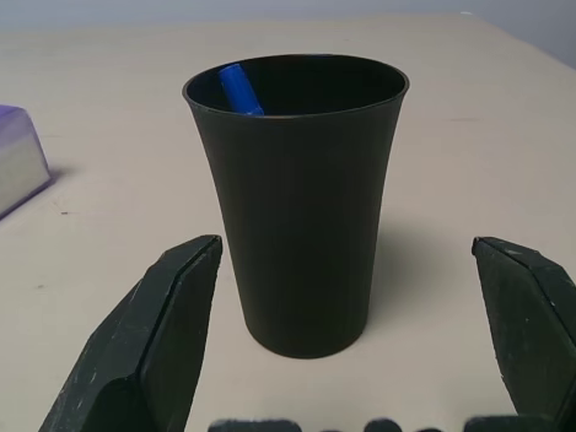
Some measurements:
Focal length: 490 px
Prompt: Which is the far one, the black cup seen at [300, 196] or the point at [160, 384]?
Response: black cup seen at [300, 196]

